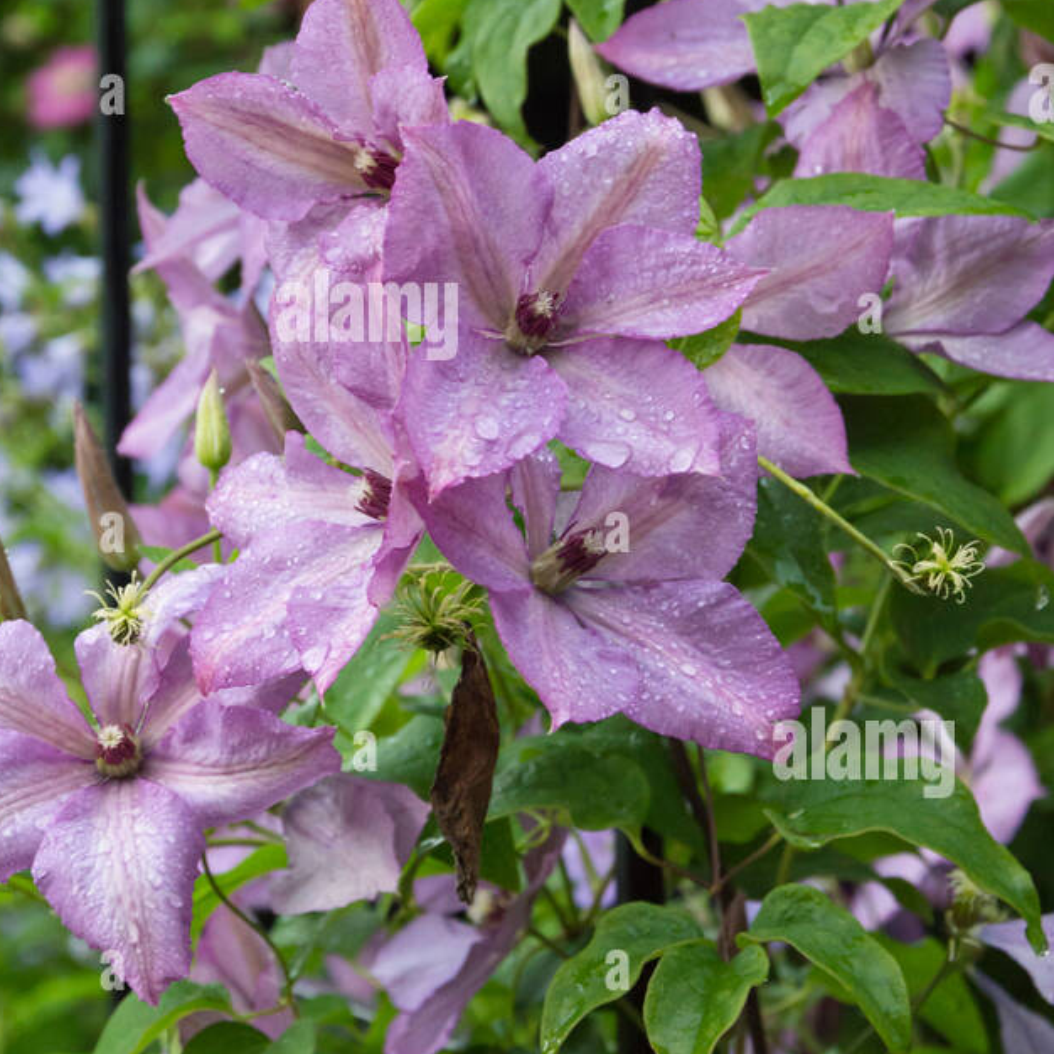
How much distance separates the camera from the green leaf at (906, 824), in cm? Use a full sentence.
The green leaf at (906, 824) appears at a camera distance of 93.1cm.
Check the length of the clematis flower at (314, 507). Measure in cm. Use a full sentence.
The estimated length of the clematis flower at (314, 507) is 12.5cm.
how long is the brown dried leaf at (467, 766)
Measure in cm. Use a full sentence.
At its longest, the brown dried leaf at (467, 766) measures roughly 6.9cm.
